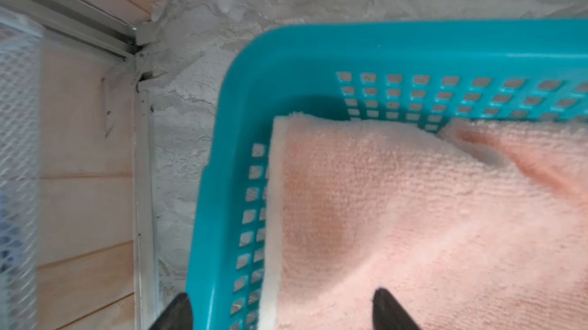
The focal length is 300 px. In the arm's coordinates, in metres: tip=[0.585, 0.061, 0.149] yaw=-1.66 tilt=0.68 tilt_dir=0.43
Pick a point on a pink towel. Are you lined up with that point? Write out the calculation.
Pink towel: at (534, 234)
Going straight down, the gripper lands at: (313, 269)
Gap right in the image: about 0.094 m
Gap up in the image: about 0.013 m
Image right, in the arm's axes = (cos(yaw), sin(yaw)) = (cos(-1.66), sin(-1.66)) = (-0.089, -0.996)
Image up, in the arm's axes = (-sin(yaw), cos(yaw)) = (0.996, -0.089)
Move = gap right * image right + gap up * image up = 0.094 * (-0.089, -0.996) + 0.013 * (0.996, -0.089) = (0.005, -0.095) m
Goal = tip + move = (0.585, 0.061) + (0.005, -0.095) = (0.590, -0.034) m
Length of the move = sqrt(0.005^2 + (-0.095)^2) = 0.095 m
Lined up (within 0.02 m)? 0.095 >= 0.02, so no
